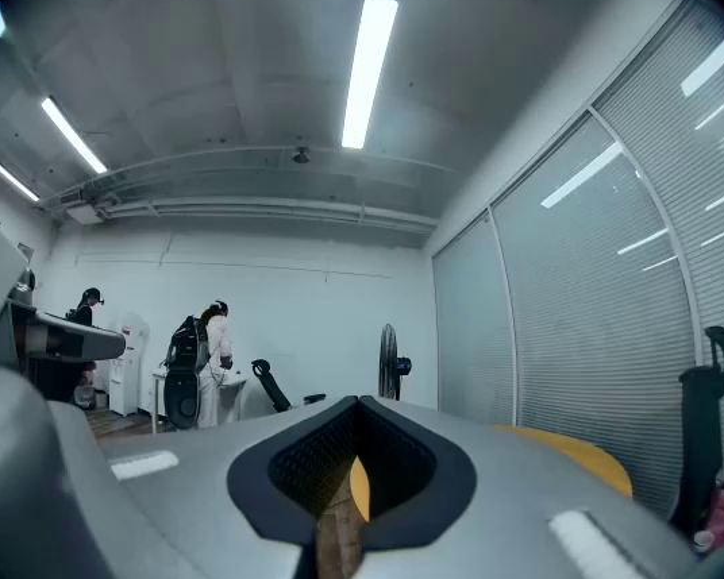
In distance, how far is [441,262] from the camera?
2.236 metres

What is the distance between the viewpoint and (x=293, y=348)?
2.154m

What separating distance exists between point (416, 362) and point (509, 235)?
1.646 m

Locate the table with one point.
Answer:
(581, 455)

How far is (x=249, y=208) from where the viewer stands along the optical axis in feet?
6.862

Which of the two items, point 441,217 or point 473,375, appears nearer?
point 473,375

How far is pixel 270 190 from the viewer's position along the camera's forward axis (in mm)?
2462

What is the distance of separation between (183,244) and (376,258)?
2662 mm

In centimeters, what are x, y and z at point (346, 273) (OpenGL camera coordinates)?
(-19.1, 20.0, -250.2)

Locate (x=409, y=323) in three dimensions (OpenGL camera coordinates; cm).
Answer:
(57.7, -40.5, -239.9)

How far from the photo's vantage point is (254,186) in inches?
96.45

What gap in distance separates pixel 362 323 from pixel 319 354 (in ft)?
1.981

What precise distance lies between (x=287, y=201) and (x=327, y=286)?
1061 mm

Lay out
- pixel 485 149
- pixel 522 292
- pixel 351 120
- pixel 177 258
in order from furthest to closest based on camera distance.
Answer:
pixel 177 258, pixel 485 149, pixel 351 120, pixel 522 292

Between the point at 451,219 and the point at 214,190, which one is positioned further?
the point at 214,190

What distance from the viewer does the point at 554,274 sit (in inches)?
36.41

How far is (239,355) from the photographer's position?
2042 millimetres

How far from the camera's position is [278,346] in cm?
214.0
